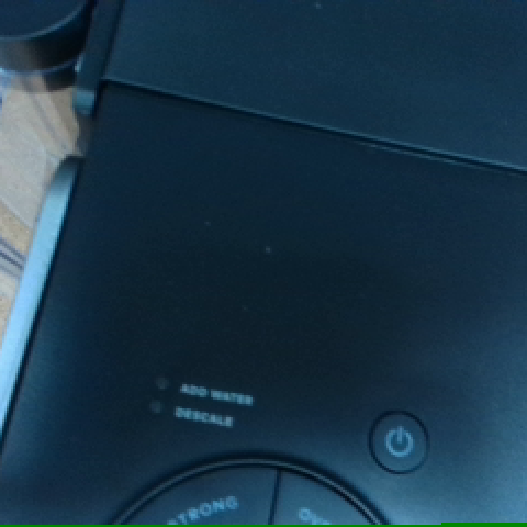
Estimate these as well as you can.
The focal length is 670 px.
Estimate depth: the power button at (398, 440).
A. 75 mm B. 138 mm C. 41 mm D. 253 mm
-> B.
